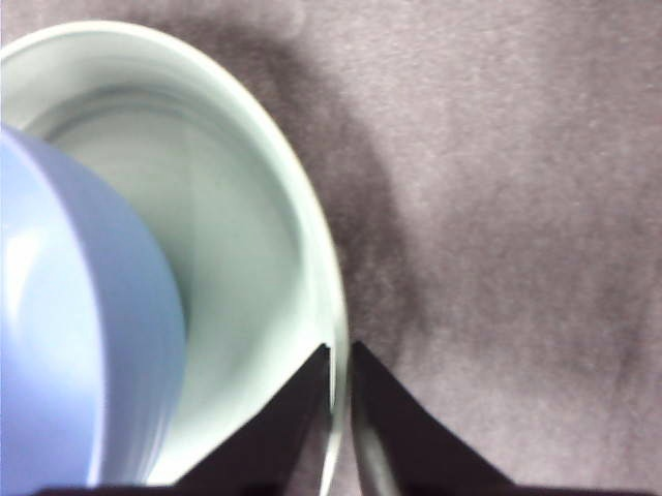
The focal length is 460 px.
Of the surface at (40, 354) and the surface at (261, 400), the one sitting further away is the surface at (40, 354).
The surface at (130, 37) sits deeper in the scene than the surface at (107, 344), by thirty-one millimetres.
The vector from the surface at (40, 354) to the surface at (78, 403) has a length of twenty-five millimetres.
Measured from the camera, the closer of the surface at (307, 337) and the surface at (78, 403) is the surface at (307, 337).
